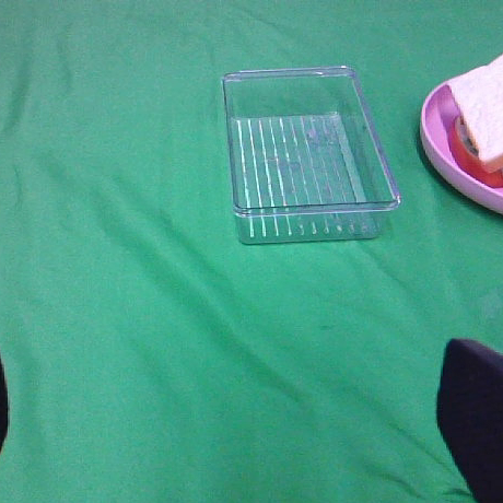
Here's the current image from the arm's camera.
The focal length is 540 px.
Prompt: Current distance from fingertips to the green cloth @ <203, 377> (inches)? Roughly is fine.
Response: 11 in

